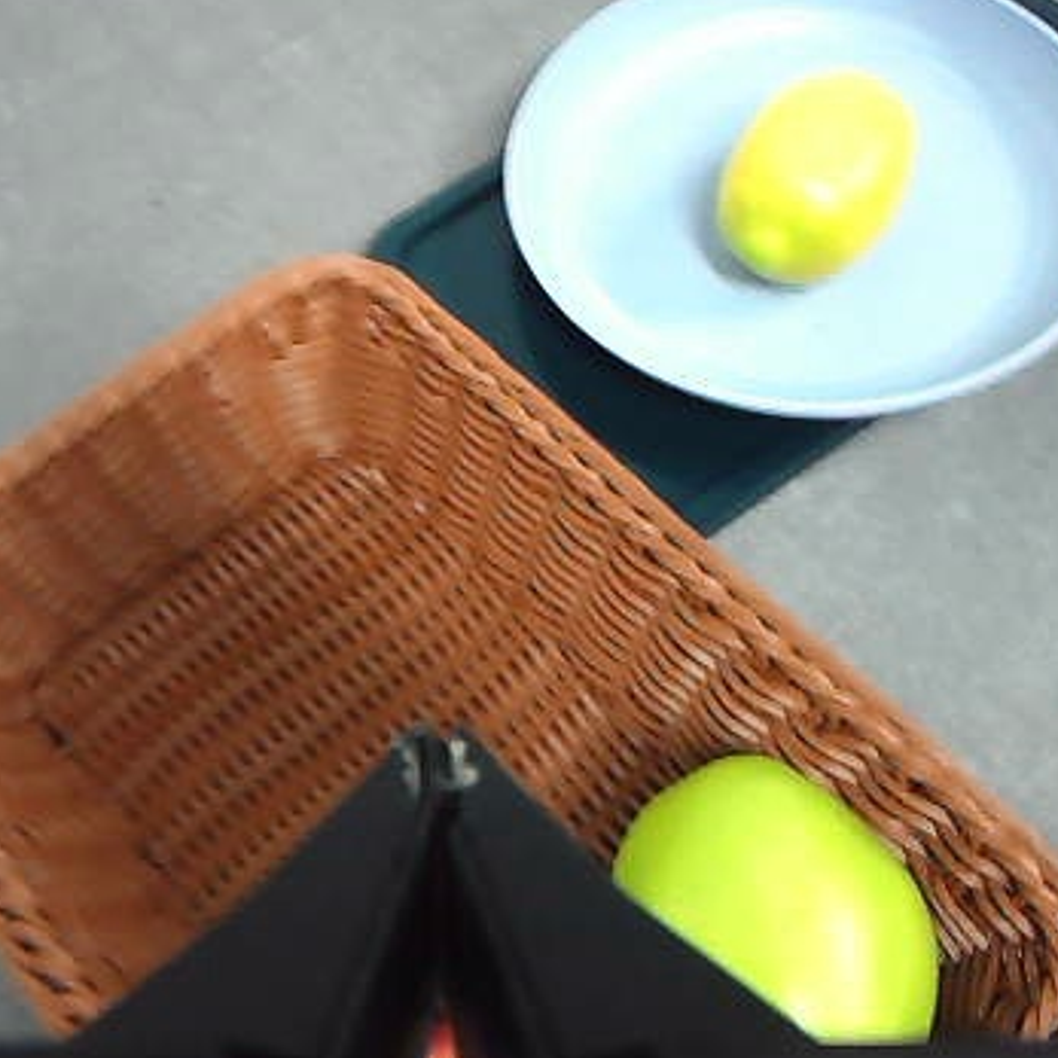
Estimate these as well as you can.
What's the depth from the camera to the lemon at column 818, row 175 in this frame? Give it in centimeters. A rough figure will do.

43 centimeters

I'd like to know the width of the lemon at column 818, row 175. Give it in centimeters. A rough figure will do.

7 centimeters

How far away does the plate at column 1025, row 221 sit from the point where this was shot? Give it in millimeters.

464 millimeters

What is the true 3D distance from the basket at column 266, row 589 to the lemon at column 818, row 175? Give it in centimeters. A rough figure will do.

21 centimeters

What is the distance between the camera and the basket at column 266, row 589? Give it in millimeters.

427 millimeters

